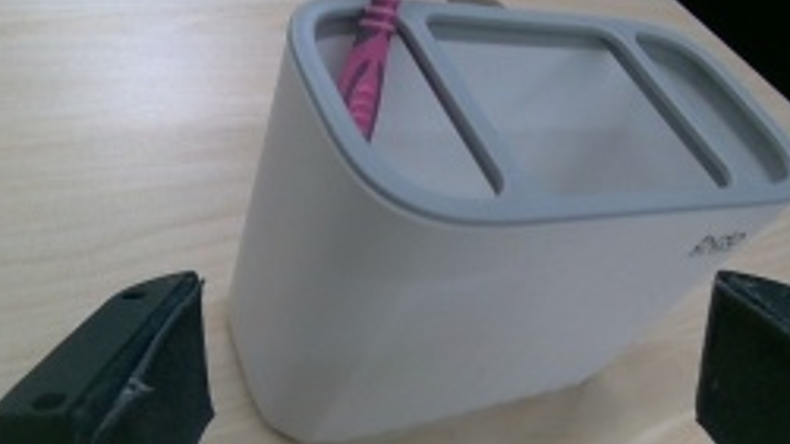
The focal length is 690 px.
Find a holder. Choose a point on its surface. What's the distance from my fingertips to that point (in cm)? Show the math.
Where the fingertips would meet: at (445, 313), depth ≈ 11.4 cm
Holder: at (476, 250), depth ≈ 14.1 cm
Forward = object depth - fingertip depth = 14.1 - 11.4 = 2.7 cm
Right of the fingertips ≈ 0.9 cm
Down from the fingertips ≈ -1.1 cm
Total distance = sqrt(forward^2 + right^2 + down^2) = sqrt(2.7^2 + 0.9^2 + (-1.1)^2) = 3.1 cm
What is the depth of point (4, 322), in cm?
20.6
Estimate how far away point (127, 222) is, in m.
0.245
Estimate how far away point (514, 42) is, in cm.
20.2
